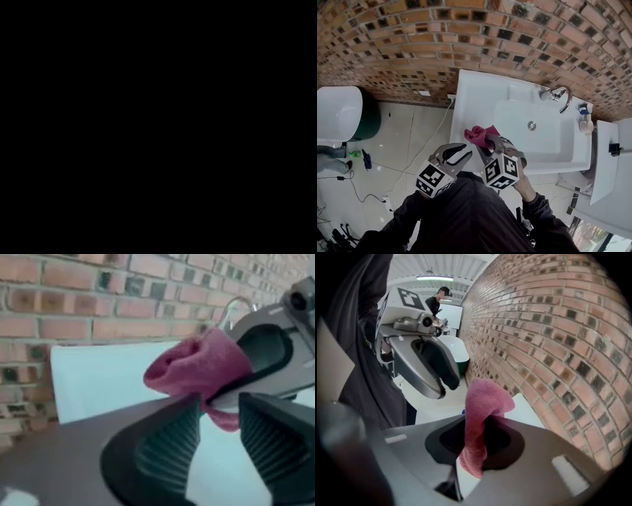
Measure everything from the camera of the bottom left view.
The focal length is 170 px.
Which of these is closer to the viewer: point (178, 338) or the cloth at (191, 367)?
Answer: the cloth at (191, 367)
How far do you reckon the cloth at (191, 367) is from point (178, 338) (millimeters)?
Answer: 487 millimeters
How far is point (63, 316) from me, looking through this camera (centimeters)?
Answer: 38.8 centimeters
